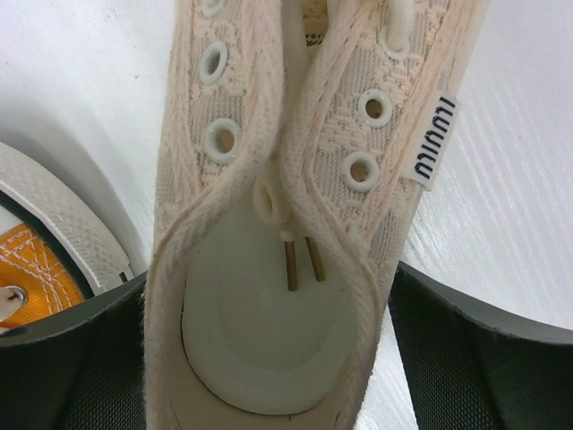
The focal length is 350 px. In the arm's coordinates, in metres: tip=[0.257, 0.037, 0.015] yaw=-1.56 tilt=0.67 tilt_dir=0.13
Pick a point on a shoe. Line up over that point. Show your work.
Shoe: pixel (63, 259)
Going straight down, the gripper lands at: (282, 258)
Offset right in the picture ≈ -0.079 m
Offset up in the picture ≈ 0.010 m
Picture right, in the arm's axes = (cos(yaw), sin(yaw)) = (cos(-1.56), sin(-1.56)) = (0.011, -1.000)
Picture up, in the arm's axes = (-sin(yaw), cos(yaw)) = (1.000, 0.011)
Move = offset right × picture right + offset up × picture up = -0.079 × (0.011, -1.000) + 0.010 × (1.000, 0.011) = (0.009, 0.079) m
New position = tip + move = (0.257, 0.037) + (0.009, 0.079) = (0.266, 0.116) m
Distance to move = √(0.009² + 0.079²) = 0.080 m
Lined up before moving (within 0.02 m)? 0.080 ≥ 0.02, so no
